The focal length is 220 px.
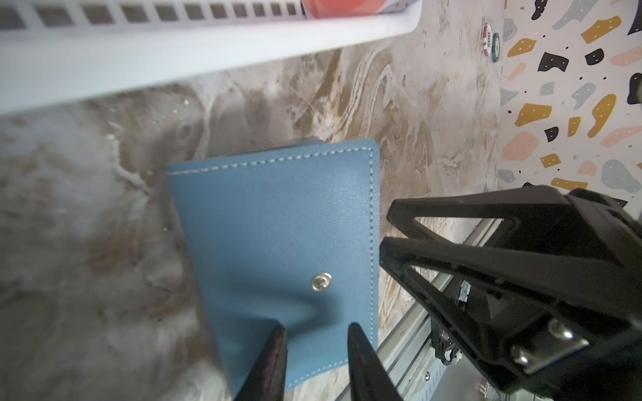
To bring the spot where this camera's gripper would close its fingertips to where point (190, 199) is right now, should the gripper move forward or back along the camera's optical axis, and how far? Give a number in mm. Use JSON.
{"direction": "back", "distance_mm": 23}

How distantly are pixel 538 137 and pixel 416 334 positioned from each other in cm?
49.3

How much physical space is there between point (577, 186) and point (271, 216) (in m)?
0.655

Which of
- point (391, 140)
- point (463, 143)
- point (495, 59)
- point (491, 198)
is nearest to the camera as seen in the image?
point (491, 198)

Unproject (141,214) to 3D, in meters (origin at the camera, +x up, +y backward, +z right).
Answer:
(-0.001, -0.078, -0.061)

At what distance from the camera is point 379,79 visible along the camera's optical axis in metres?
0.164

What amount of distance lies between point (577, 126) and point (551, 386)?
0.569 meters

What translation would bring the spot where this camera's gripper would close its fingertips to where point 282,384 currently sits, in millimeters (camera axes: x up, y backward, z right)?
(-8, 12, -12)

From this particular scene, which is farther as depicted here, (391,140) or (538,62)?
(538,62)

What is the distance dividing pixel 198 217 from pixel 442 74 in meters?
0.275

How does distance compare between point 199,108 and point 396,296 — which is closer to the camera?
point 199,108

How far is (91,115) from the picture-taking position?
68 millimetres

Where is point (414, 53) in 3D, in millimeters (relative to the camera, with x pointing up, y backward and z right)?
(128, -196, 85)

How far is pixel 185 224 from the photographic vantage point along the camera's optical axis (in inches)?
2.91

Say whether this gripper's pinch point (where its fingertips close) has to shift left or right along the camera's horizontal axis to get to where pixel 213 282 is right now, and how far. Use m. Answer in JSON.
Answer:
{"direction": "left", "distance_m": 0.037}

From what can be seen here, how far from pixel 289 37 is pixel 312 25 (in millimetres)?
11

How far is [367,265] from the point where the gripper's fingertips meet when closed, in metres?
0.037

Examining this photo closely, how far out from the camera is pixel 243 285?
0.084m

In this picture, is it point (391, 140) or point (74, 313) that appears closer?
point (74, 313)

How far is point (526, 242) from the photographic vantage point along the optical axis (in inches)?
4.66

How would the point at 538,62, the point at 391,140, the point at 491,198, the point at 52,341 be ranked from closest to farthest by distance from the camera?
the point at 52,341 → the point at 491,198 → the point at 391,140 → the point at 538,62

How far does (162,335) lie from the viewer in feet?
0.280

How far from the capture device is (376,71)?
16.1cm

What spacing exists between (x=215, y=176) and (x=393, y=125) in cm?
15.5

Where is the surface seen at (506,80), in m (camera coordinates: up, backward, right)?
(0.258, -0.475, 0.398)

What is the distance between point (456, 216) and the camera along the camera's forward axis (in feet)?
0.409

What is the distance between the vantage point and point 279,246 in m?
0.084
